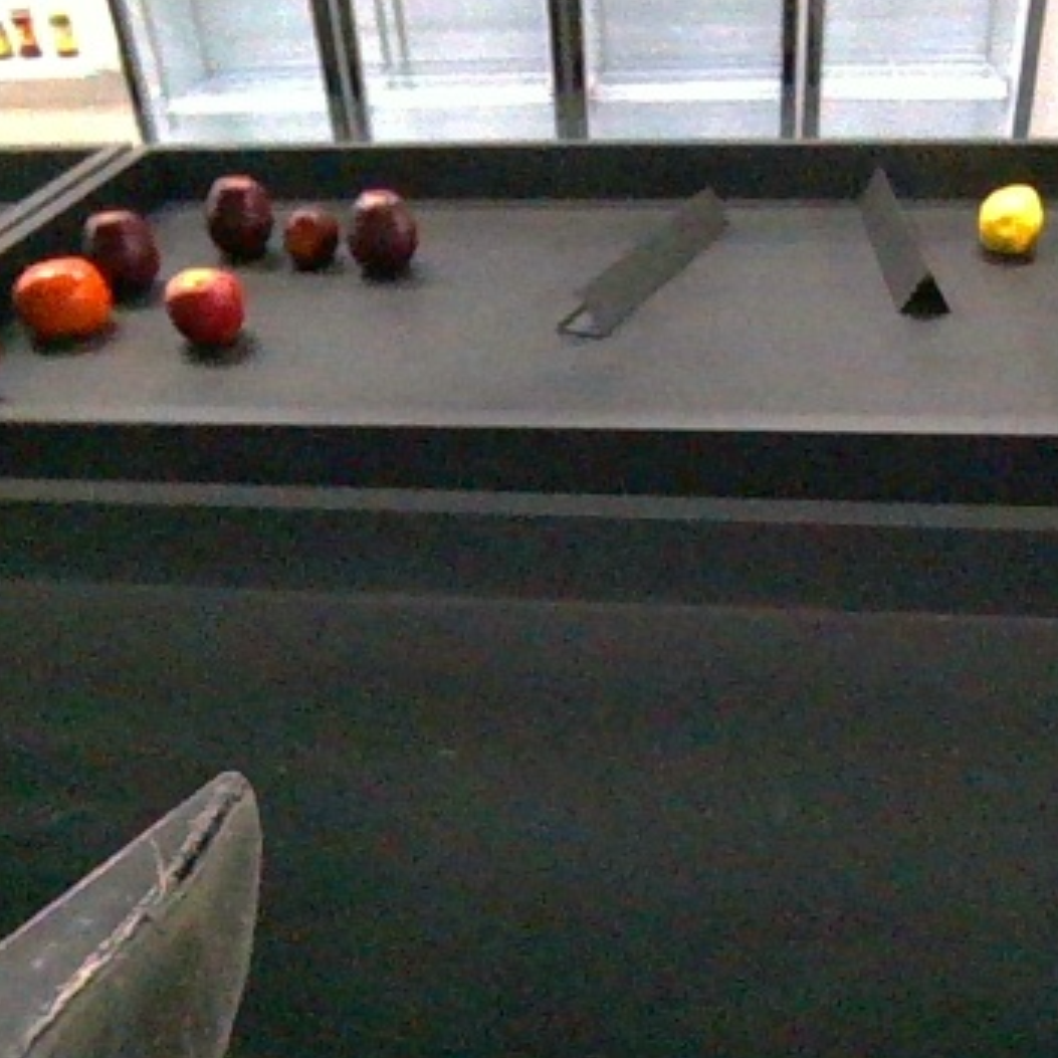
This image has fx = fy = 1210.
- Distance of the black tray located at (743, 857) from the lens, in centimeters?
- 62.3 centimeters
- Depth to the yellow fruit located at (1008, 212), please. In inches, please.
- 51.3 inches
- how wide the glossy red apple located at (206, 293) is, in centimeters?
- 7.1 centimeters
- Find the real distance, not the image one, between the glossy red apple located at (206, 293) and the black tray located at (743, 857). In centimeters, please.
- 79.0 centimeters
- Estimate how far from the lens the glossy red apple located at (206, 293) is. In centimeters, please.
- 112.0 centimeters
